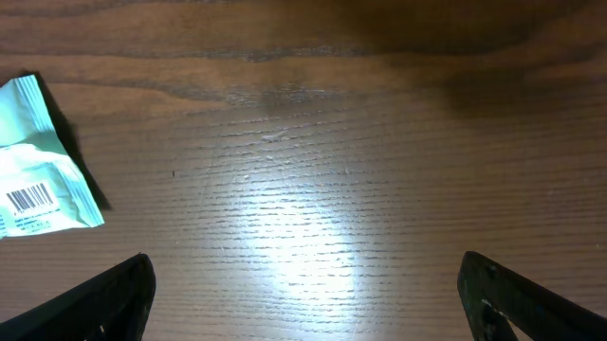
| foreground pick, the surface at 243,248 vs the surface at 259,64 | the surface at 259,64 |
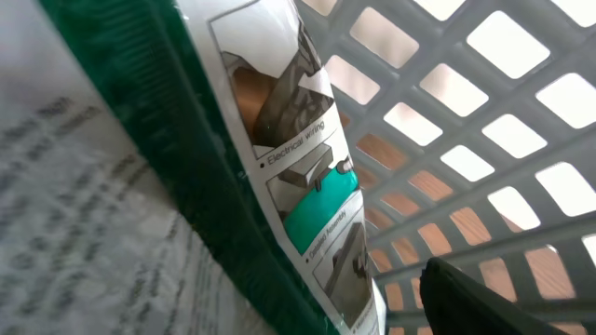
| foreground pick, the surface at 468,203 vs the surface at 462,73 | the surface at 462,73 |
